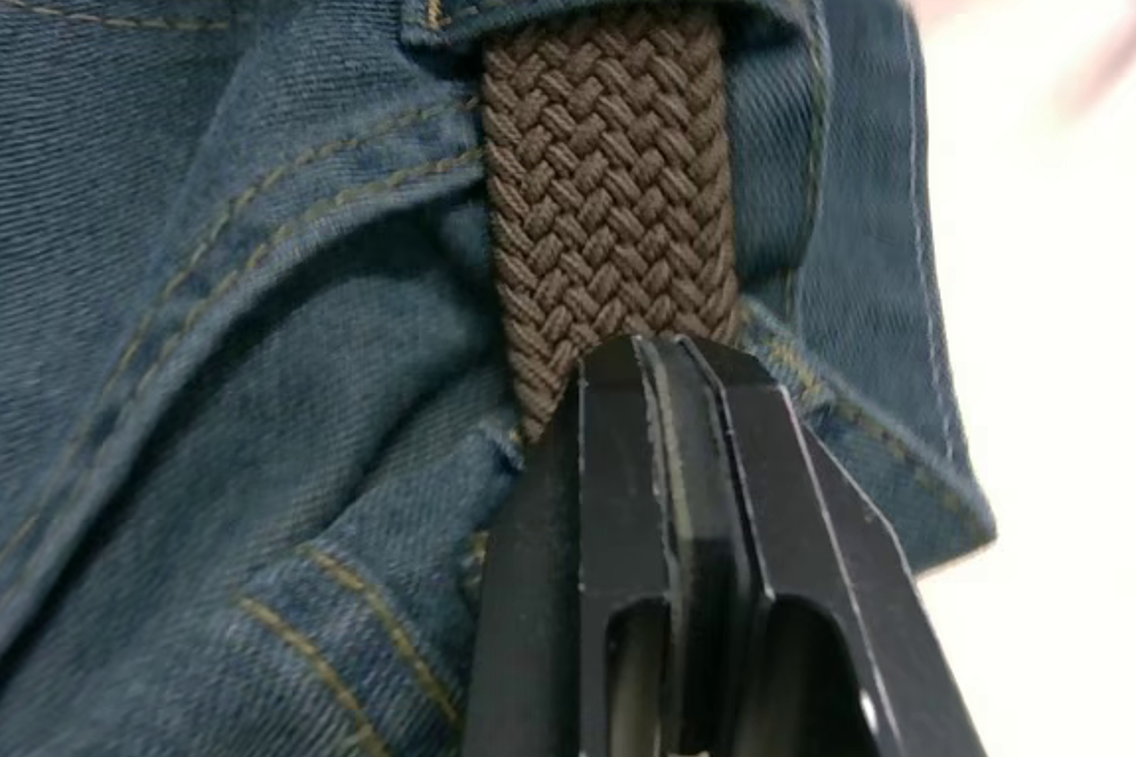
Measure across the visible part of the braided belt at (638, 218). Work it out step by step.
Actual size ≈ 2.8 cm
Opposite edges: (495, 228), (731, 213)
Size in pixels = √((731 - 495)² + (228 - 213)²) = 236 px
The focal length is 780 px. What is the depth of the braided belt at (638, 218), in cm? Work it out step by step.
Depth = focal length × actual size / size in pixels = 780 × 2.8 / 236 = 9.3 cm
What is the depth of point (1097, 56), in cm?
19.7
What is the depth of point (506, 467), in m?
0.089
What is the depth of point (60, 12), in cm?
10.3
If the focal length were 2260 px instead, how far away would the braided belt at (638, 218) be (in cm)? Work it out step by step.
Depth = focal length × actual size / size in pixels = 2260 × 2.8 / 236 = 26.8 cm
